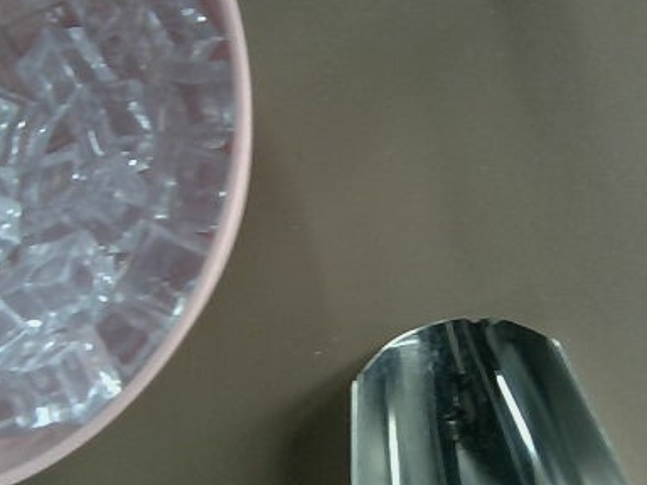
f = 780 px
- Would you say point x=248, y=327 is behind point x=619, y=472, depth-wise, from the camera's view? Yes or no?
= Yes
- Please report the distance between the lens and point x=467, y=270. Use meters. Number only.
= 0.289
- Does point x=486, y=81 fall at a range of less than 0.4 m from the camera? Yes or no?
= Yes
- Camera distance of point x=558, y=174 (meters)? Number only.
= 0.286
- Depth reading at point x=125, y=118 (meters)? Number only.
= 0.272
- Camera-to-point x=639, y=292 range (meters)? Number only.
= 0.280
